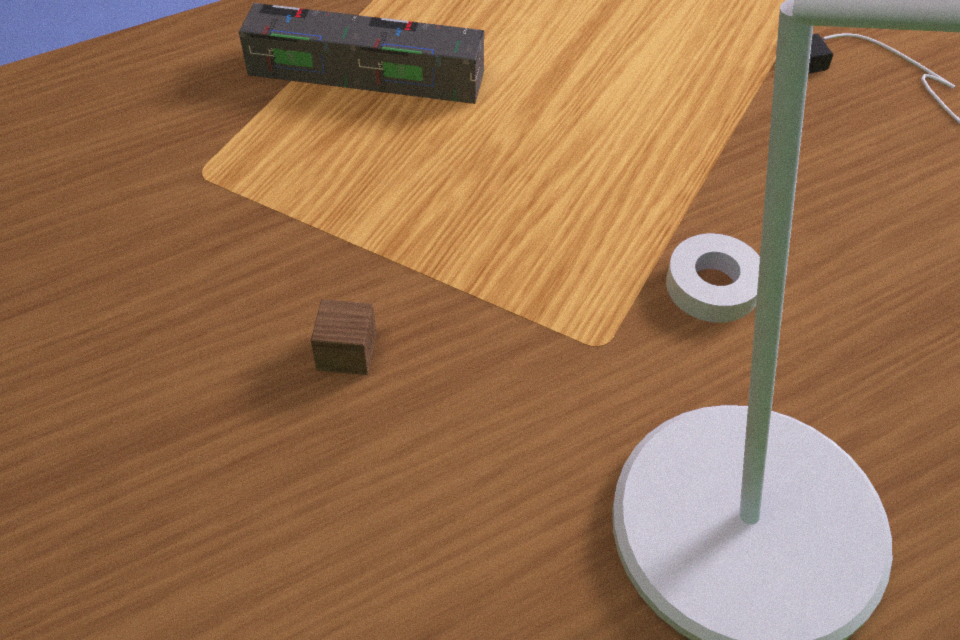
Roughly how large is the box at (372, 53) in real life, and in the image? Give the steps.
True span ≈ 20.1 cm
Edges: (240, 37), (483, 67)
Span in pixels = √((483 - 240)² + (67 - 37)²) = 245 px
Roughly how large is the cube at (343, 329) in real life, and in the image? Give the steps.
True span ≈ 4.7 cm
Edges: (340, 372), (346, 301)
Span in pixels = √((346 - 340)² + (372 - 301)²) = 71 px
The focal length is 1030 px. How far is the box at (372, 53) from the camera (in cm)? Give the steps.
Distance = focal length × true span / span in pixels = 1030 × 20.1 / 245 = 84.5 cm
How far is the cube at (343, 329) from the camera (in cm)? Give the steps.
Distance = focal length × true span / span in pixels = 1030 × 4.7 / 71 = 68.2 cm
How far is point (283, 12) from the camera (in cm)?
85.6
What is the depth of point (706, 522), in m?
0.61
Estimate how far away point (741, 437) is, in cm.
64.1
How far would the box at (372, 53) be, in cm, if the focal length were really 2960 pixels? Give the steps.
Distance = focal length × true span / span in pixels = 2960 × 20.1 / 245 = 242.8 cm
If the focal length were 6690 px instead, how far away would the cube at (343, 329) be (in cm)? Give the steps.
Distance = focal length × true span / span in pixels = 6690 × 4.7 / 71 = 442.9 cm
